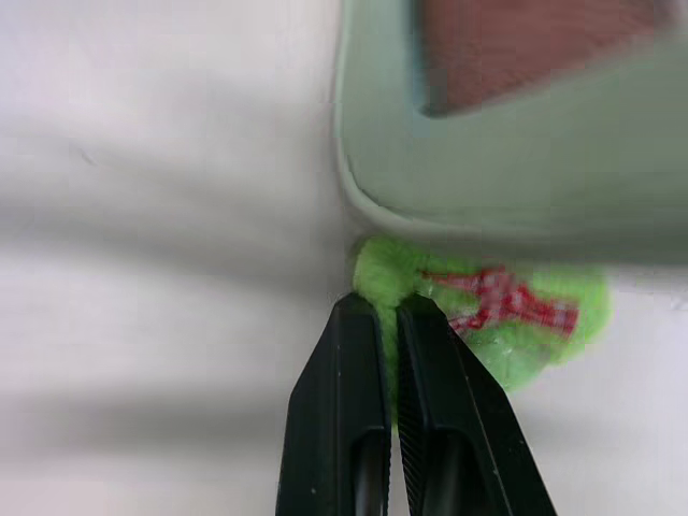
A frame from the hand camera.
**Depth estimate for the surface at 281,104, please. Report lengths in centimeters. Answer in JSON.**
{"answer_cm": 9.2}

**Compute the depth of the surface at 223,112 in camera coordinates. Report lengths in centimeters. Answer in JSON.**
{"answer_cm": 8.8}

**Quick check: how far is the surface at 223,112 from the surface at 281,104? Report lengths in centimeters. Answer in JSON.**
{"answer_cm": 1.3}

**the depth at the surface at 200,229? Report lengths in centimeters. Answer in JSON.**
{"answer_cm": 8.8}

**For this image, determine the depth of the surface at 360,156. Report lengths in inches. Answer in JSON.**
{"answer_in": 3.7}

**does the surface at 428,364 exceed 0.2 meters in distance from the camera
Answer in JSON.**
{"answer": false}

